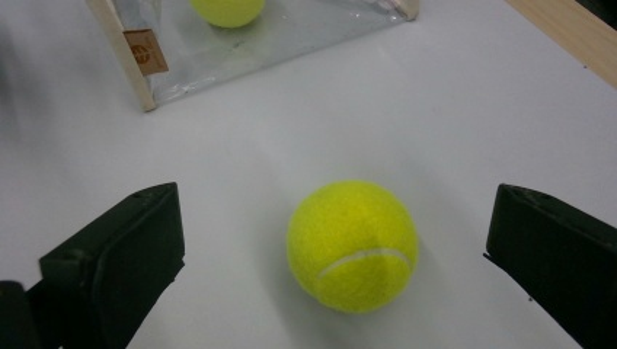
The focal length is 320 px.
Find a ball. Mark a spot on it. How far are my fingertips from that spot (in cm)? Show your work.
Where the fingertips would meet: pixel (333, 192), depth ≈ 11.2 cm
Ball: pixel (352, 245), depth ≈ 13.4 cm
Ahead = object depth - fingertip depth = 13.4 - 11.2 = 2.2 cm
Right of the fingertips ≈ 1.0 cm
Down from the fingertips ≈ 2.4 cm
Straight-line distance = √(ahead² + right² + down²) = √(2.2² + 1.0² + 2.4²) = 3.4 cm
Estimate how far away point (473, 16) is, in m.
0.291
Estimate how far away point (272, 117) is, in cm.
23.9
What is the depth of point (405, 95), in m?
0.250
